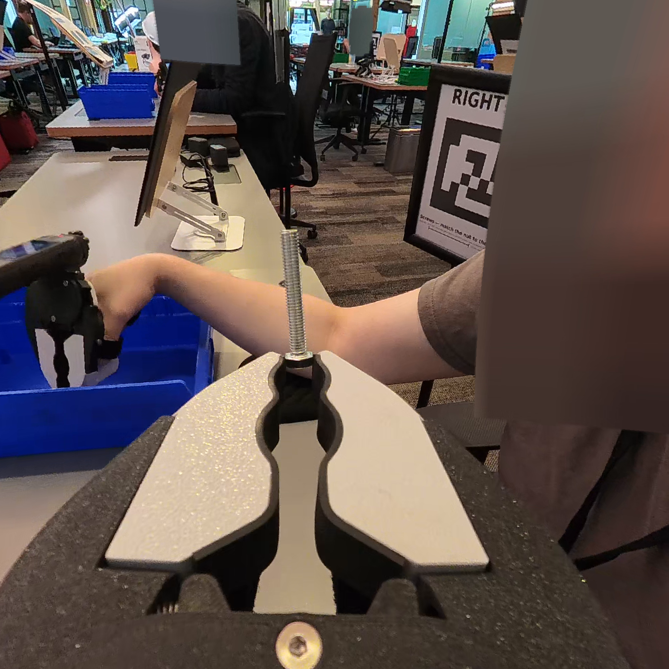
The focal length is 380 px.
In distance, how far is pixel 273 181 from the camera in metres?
2.143

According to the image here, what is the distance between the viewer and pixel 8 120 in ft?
13.856

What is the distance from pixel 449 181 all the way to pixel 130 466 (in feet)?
2.628

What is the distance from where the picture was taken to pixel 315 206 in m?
3.343

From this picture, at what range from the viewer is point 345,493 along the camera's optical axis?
2.87 inches

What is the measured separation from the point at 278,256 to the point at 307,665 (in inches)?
35.49

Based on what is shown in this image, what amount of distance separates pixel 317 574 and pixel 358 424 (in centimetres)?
28.3

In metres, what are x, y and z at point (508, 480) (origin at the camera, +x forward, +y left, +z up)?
(0.389, -0.176, -0.151)

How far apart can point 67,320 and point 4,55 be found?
581.7 cm

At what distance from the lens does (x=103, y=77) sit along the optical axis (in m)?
1.875

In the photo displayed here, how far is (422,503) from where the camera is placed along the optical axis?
7.2cm

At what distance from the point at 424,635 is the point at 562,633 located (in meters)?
0.022

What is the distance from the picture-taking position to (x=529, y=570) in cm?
6.1

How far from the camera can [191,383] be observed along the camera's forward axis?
0.485 m

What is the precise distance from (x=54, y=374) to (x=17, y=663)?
0.438m

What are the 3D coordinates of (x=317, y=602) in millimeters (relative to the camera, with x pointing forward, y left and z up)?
(288, 14, -220)

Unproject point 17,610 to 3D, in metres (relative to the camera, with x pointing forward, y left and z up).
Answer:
(0.048, 0.047, -0.040)

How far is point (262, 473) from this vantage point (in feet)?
0.248
